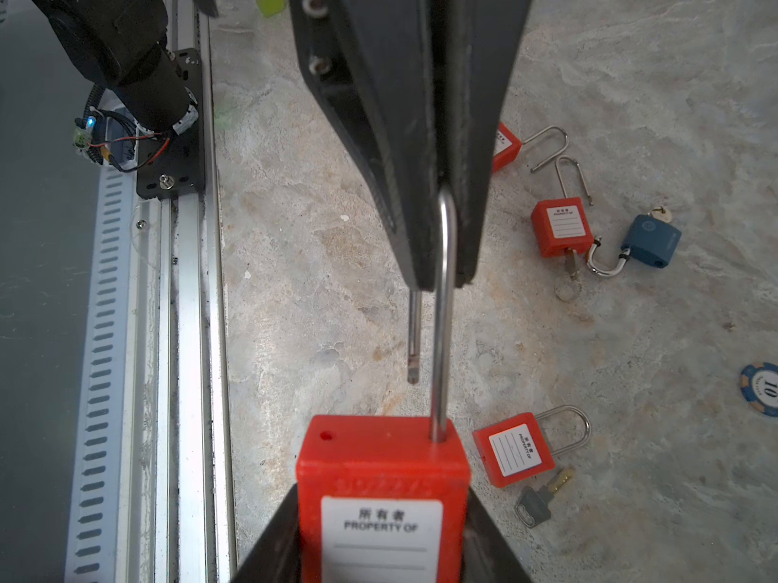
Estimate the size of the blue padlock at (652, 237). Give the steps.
Physical size ≈ 3.9 cm
Edge pixels: (640, 262), (661, 221)
Size in pixels = √((661 − 640)² + (262 − 221)²) = 46 px
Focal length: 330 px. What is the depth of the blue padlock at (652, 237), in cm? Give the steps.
Distance = focal length × physical size ÷ size in pixels = 330 × 3.9 ÷ 46 = 28.0 cm
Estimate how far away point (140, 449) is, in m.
0.28
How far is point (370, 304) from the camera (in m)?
0.30
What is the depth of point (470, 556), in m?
0.07
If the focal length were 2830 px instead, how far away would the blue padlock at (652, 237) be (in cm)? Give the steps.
Distance = focal length × physical size ÷ size in pixels = 2830 × 3.9 ÷ 46 = 239.9 cm
